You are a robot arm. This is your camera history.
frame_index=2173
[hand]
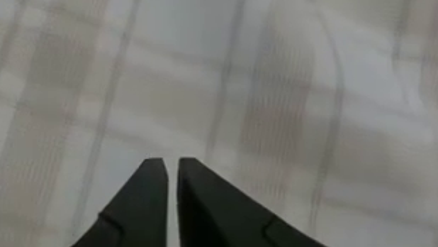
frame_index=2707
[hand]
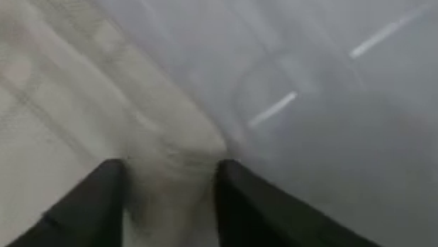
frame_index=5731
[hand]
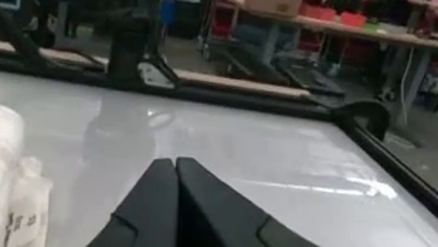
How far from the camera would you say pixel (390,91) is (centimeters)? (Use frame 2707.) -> approx. 10.3 cm
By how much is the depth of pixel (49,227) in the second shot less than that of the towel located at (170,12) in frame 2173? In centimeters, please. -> 10.5 cm
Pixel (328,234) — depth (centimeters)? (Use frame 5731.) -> approx. 46.6 cm
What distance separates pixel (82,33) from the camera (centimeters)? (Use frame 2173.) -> approx. 16.1 cm
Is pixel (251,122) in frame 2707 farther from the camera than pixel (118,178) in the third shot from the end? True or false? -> false
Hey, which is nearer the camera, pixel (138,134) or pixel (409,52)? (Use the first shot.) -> pixel (138,134)
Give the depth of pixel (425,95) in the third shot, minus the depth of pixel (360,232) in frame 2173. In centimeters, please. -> 374.5 cm
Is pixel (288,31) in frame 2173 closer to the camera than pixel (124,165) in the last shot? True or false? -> true
